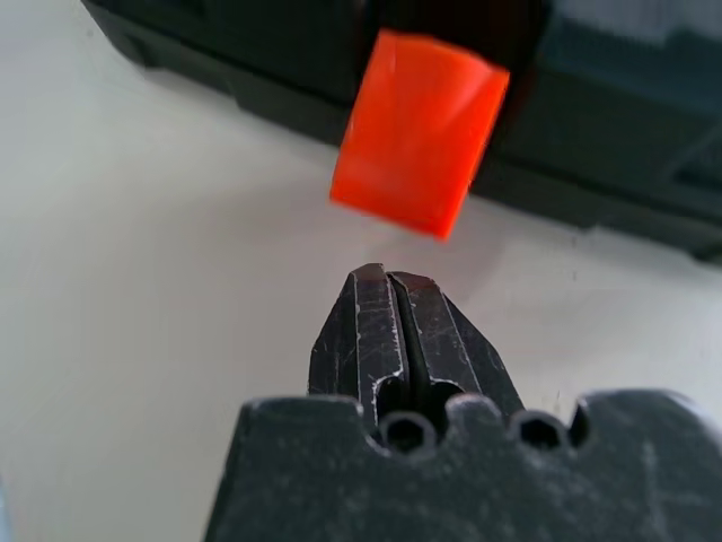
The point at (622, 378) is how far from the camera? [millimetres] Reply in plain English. 115 mm, roughly.
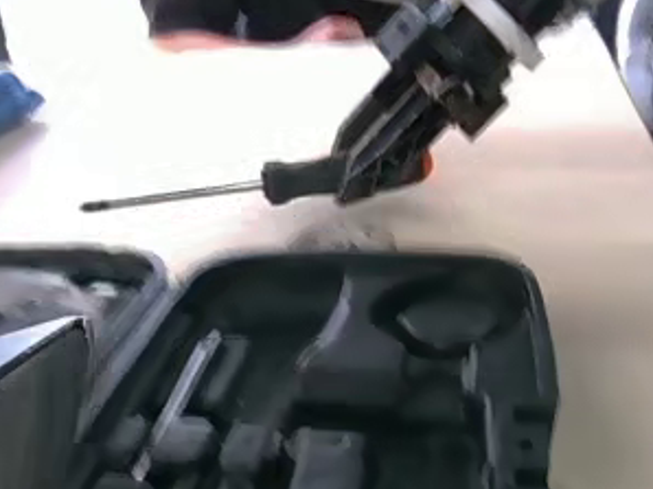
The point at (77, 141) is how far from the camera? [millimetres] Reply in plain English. 626 mm, roughly.
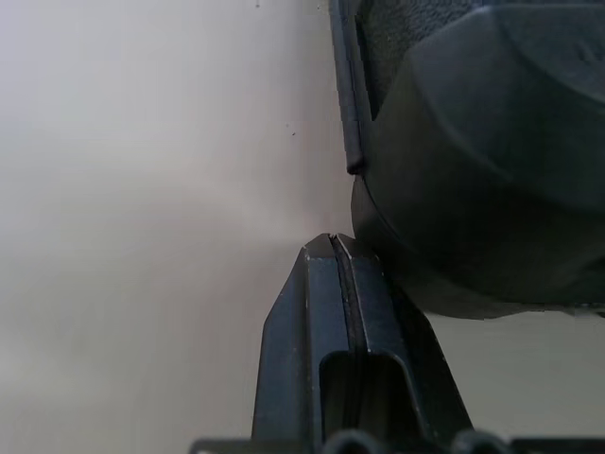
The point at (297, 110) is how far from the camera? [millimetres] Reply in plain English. 112 mm, roughly.
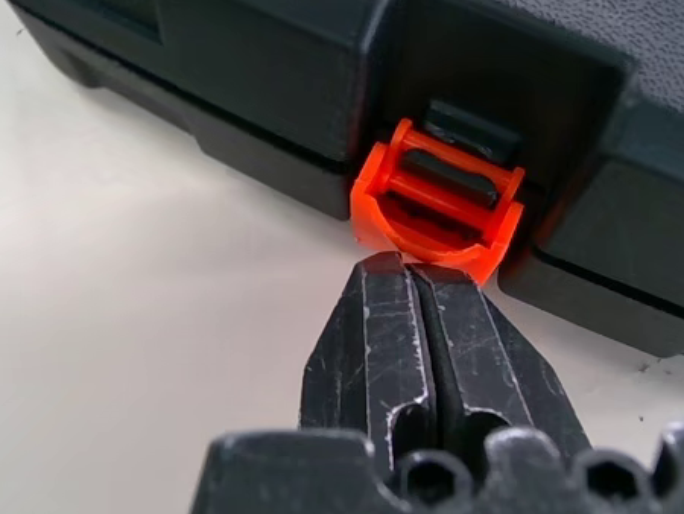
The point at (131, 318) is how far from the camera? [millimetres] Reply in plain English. 129 mm, roughly.
